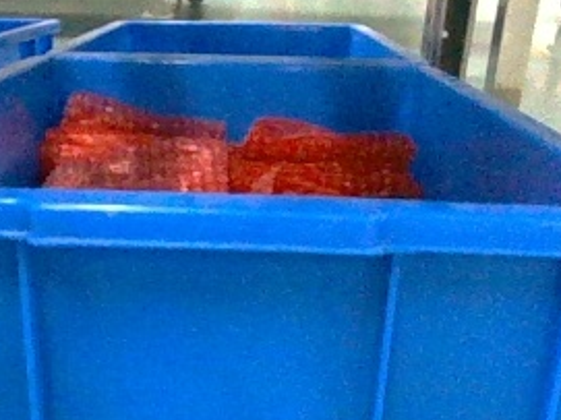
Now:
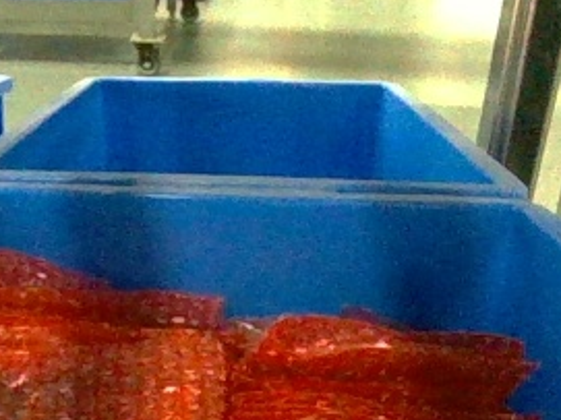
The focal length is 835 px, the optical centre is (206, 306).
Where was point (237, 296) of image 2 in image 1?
[234, 125]
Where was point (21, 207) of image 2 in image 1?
[92, 70]
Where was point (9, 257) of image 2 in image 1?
[88, 96]
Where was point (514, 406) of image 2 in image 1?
[406, 178]
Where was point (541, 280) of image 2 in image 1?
[424, 102]
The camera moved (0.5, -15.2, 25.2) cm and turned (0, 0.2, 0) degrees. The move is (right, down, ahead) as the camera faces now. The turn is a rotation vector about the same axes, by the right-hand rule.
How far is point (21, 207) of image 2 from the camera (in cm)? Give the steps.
Match in image 1: (92, 70)
Lens distortion: small
Corrected for the turn = (92, 70) rotated by (0, -0.2, 0) degrees = (89, 70)
Shift in y = 70 - 207 = -137 px
Pixels from centre = 70 - 306 = -236 px
Depth = (focal length * move down - pixels from centre * move ahead) / shift = (835 * (-15.2) - (-236) * 25.2) / (-137) = (-12692 - (-5947.2)) / (-137) = -6744.8 / (-137) = 49.2 cm
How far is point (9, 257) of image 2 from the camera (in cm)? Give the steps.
Match in image 1: (88, 96)
Lens distortion: small
Corrected for the turn = (88, 96) rotated by (0, -0.2, 0) degrees = (85, 96)
Shift in y = 96 - 257 = -161 px
Pixels from centre = 96 - 306 = -210 px
Depth = (focal length * move down - pixels from centre * move ahead) / shift = (835 * (-15.2) - (-210) * 25.2) / (-161) = (-12692 - (-5292)) / (-161) = -7400 / (-161) = 46.0 cm
